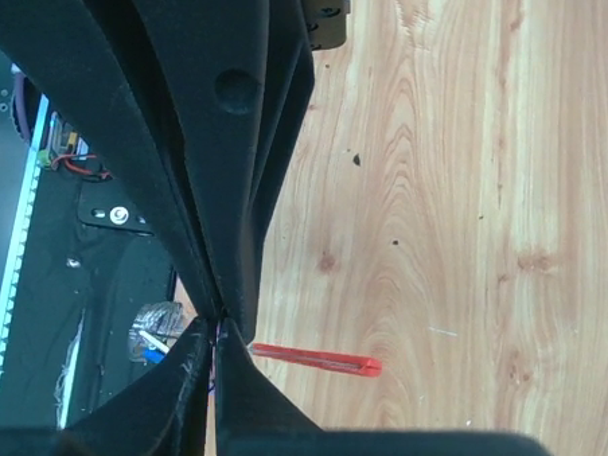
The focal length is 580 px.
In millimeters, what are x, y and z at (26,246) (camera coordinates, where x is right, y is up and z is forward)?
(-217, -14, 430)

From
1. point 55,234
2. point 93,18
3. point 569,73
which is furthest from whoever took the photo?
point 569,73

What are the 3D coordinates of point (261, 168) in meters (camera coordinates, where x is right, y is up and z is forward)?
(-0.010, 0.014, 0.136)

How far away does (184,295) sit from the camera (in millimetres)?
442

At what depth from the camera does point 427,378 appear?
454 mm

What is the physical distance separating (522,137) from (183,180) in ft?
1.46

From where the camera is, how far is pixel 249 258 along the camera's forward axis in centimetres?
14.6

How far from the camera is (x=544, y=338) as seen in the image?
474mm

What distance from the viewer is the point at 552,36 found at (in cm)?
53.5

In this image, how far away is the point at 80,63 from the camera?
93 millimetres

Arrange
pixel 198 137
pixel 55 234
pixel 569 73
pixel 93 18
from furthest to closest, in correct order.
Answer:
pixel 569 73, pixel 55 234, pixel 198 137, pixel 93 18

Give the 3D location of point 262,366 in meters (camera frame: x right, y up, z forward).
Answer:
(-0.032, -0.106, 0.438)

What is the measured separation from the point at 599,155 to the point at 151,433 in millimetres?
524

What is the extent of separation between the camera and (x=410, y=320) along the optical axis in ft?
1.52

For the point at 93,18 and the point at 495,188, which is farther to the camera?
the point at 495,188

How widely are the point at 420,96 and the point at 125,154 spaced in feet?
1.40

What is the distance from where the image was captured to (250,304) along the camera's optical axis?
15.3 cm

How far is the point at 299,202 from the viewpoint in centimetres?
47.1

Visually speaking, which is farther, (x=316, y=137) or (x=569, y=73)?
(x=569, y=73)

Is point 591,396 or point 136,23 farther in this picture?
point 591,396

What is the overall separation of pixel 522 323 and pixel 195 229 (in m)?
0.40

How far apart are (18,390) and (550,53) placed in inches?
20.43

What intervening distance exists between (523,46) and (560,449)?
33.3 cm
